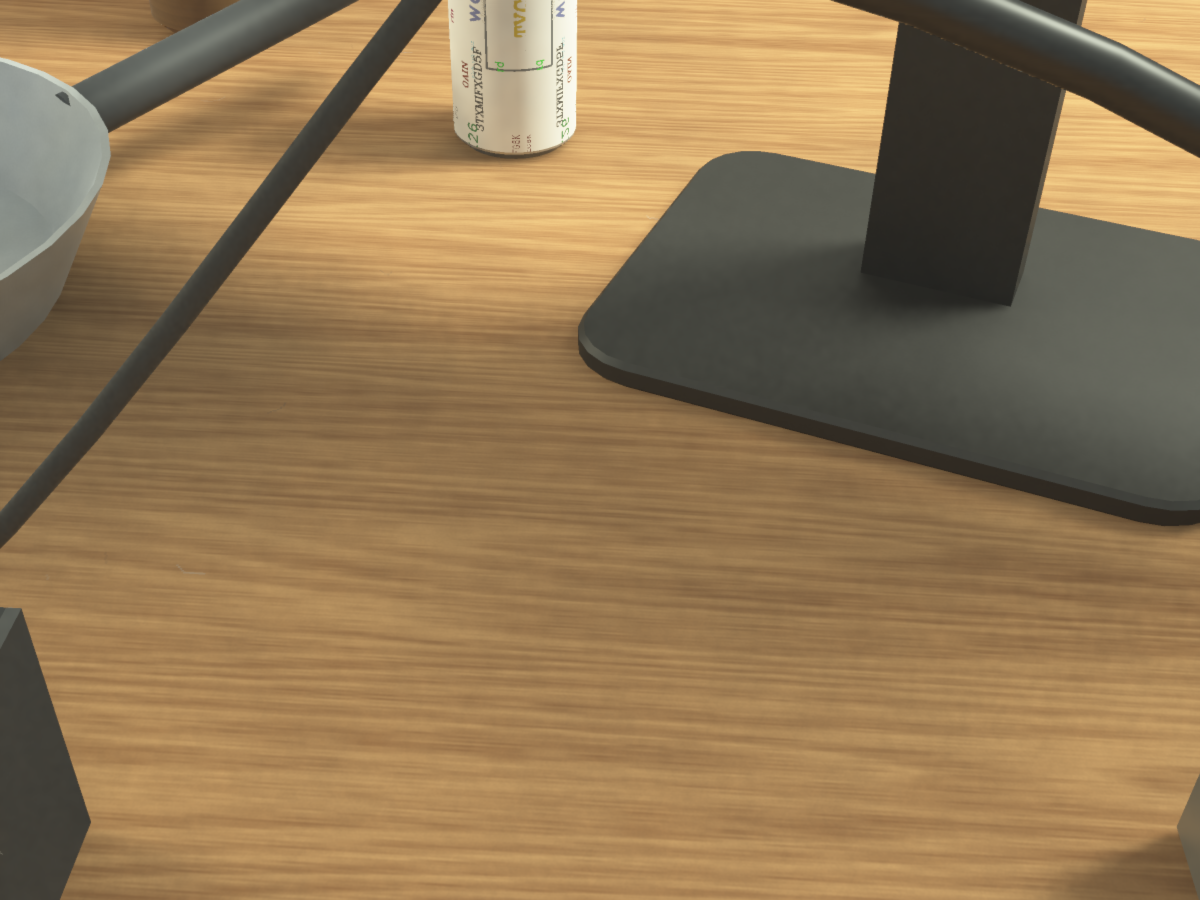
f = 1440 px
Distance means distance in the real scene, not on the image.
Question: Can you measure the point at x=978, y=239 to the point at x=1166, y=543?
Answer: Approx. 13.0 centimetres

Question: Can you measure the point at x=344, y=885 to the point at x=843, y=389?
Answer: Approx. 23.0 centimetres

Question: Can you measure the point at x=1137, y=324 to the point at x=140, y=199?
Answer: Approx. 38.6 centimetres

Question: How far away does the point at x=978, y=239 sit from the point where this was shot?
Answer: Approx. 50.4 centimetres

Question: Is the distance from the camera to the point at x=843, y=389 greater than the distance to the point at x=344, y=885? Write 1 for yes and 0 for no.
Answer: 1

